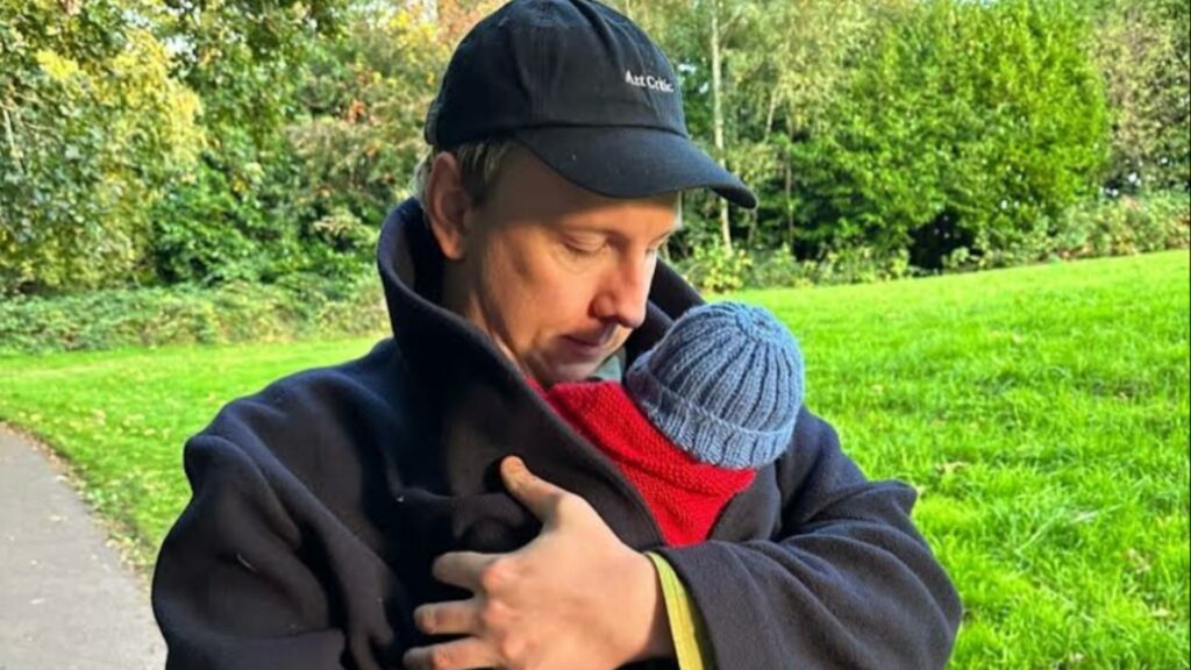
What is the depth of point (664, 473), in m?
0.956
